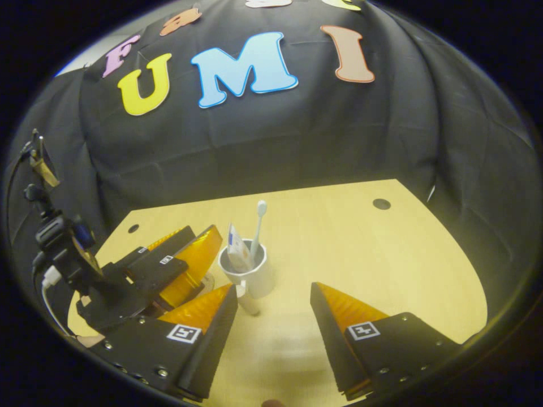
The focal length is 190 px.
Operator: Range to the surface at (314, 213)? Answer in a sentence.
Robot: The estimated depth of the surface at (314, 213) from the camera is 45 centimeters.
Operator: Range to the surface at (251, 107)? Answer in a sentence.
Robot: The estimated depth of the surface at (251, 107) from the camera is 50 centimeters.
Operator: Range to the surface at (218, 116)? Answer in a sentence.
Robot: The estimated depth of the surface at (218, 116) from the camera is 52 centimeters.
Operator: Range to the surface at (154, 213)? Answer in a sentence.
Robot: The estimated depth of the surface at (154, 213) from the camera is 58 centimeters.
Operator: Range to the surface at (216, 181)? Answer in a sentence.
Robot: The estimated depth of the surface at (216, 181) from the camera is 66 centimeters.
